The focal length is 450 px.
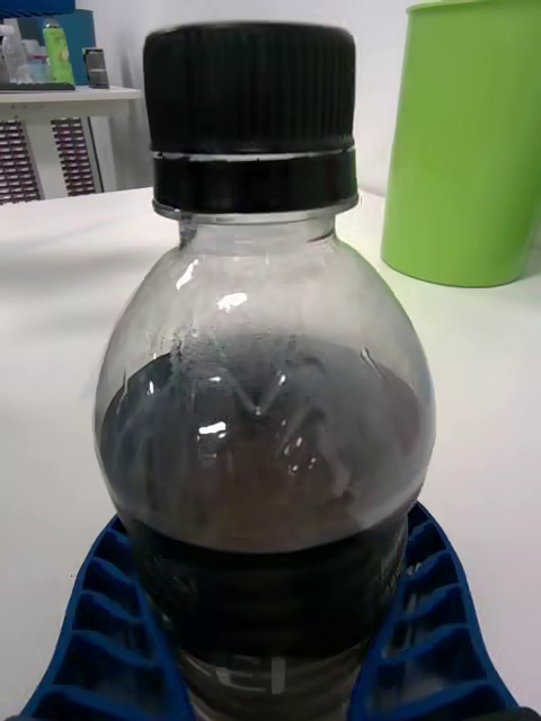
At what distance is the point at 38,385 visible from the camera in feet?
0.98

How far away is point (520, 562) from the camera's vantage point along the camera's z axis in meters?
0.19

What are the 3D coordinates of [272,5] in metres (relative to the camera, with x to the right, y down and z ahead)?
(0.012, -0.689, 0.840)

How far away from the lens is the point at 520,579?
18.4 centimetres

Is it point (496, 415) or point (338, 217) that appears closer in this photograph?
point (496, 415)

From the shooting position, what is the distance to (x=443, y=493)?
0.727 feet

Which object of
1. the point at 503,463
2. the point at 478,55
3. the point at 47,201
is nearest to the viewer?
the point at 503,463

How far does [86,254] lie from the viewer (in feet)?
1.65

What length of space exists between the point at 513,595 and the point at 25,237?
613mm

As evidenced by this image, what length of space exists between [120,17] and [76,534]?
208.7 centimetres

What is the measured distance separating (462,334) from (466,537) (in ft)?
0.64

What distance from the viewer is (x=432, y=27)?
1.131 feet

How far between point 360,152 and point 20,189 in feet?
8.20

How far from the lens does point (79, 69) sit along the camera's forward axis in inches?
56.92

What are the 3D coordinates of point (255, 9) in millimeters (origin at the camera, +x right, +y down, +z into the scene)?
(-22, -722, 891)

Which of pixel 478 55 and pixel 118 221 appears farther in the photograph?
pixel 118 221

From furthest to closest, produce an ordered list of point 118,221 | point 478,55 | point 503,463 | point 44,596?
point 118,221, point 478,55, point 503,463, point 44,596

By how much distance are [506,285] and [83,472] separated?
1.333ft

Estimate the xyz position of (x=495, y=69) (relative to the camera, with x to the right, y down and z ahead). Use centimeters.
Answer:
(17.3, -22.3, 33.0)

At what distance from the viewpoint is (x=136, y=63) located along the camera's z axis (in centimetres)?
164.9

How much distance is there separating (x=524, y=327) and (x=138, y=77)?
1841 mm

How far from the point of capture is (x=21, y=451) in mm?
248

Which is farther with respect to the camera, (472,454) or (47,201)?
(47,201)
